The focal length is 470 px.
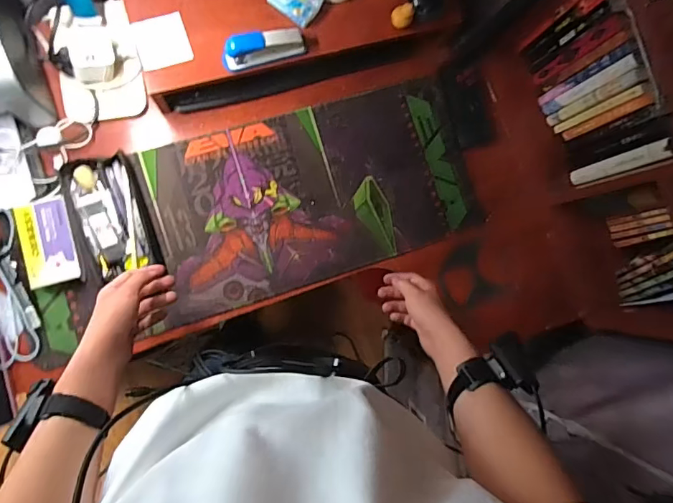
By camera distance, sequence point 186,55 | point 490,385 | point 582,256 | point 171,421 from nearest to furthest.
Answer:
1. point 171,421
2. point 490,385
3. point 186,55
4. point 582,256

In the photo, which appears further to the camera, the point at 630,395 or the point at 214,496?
the point at 630,395

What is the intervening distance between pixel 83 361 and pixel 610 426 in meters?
0.718

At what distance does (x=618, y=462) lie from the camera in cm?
66.2

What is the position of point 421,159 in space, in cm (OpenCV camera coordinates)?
(15.3, -16.8, 84.2)

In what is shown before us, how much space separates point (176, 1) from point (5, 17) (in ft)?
0.771

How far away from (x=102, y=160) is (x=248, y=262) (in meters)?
0.285

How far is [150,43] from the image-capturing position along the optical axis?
0.679 meters

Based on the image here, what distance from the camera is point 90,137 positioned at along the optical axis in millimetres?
737

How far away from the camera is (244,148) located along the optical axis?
788mm

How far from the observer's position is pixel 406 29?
2.491 feet

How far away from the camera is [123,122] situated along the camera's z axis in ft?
2.464

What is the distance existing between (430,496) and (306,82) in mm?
676

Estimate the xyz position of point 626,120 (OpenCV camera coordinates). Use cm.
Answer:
(44.8, -20.5, 73.4)

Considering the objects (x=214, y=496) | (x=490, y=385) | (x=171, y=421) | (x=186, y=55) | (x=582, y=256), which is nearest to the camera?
(x=214, y=496)

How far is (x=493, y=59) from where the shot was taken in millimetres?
845

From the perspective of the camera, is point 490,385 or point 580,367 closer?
point 490,385

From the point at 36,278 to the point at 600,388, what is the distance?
0.899 metres

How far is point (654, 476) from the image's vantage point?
609 millimetres

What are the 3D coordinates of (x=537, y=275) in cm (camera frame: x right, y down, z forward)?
(37.0, 4.3, 88.3)

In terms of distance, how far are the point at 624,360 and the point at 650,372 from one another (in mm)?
50

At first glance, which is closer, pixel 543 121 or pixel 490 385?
pixel 490 385

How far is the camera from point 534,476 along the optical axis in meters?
0.473
